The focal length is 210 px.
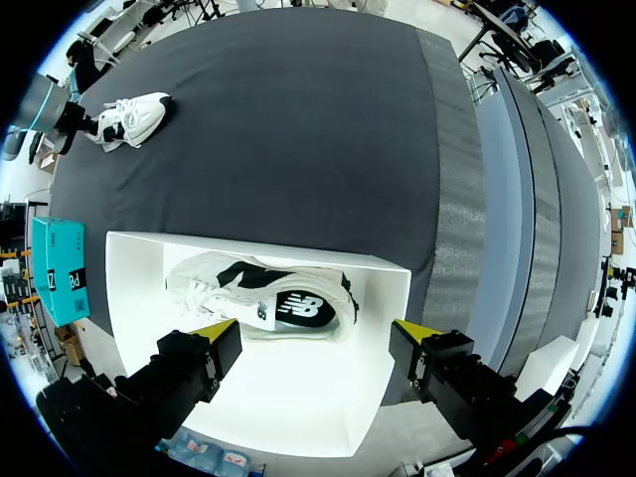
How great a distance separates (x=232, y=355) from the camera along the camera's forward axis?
9.1 cm

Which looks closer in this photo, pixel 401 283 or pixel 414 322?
pixel 401 283

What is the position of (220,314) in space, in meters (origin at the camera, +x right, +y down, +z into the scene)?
(-0.122, 0.090, 0.236)

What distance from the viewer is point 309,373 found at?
0.32 m

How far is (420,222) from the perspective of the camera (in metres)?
0.32

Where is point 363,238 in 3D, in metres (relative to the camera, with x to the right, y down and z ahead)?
(0.072, -0.009, 0.319)

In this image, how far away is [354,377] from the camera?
30.5cm

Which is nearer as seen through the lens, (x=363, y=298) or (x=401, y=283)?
(x=401, y=283)

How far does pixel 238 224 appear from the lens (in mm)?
317

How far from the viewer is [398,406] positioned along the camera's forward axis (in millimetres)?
327

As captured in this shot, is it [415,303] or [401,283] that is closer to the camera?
[401,283]

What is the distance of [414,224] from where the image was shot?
319mm

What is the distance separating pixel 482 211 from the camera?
320 mm

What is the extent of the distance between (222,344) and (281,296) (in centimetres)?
19.7

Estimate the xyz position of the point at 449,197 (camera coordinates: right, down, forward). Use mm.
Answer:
(240, -84, 317)

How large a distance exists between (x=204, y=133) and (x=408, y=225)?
39.9 cm

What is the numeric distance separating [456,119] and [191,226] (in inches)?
22.13

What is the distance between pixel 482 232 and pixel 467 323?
0.620ft

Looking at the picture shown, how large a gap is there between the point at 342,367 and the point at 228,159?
1.343 feet

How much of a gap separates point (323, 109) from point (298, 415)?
549mm

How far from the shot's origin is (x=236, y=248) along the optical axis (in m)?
0.21
